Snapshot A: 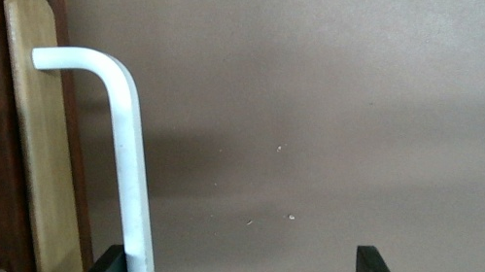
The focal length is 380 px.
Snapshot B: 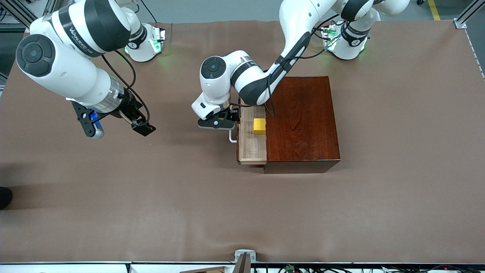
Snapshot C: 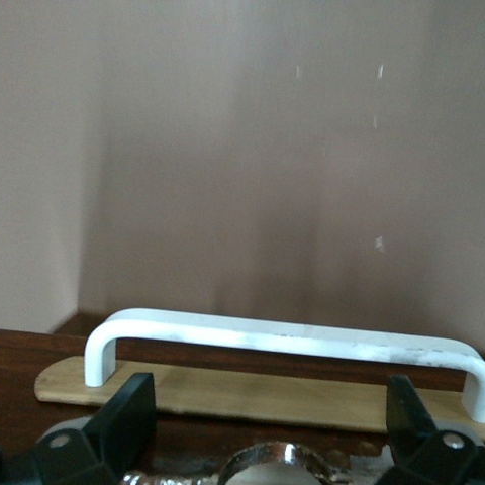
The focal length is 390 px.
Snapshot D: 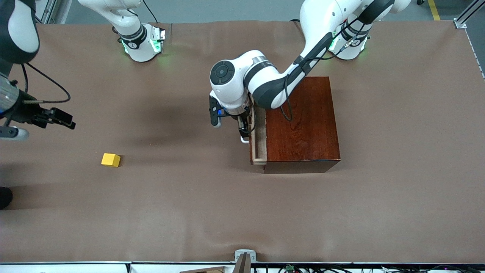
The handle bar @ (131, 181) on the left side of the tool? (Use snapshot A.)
Yes
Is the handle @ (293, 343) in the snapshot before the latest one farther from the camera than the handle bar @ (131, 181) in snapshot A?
Yes
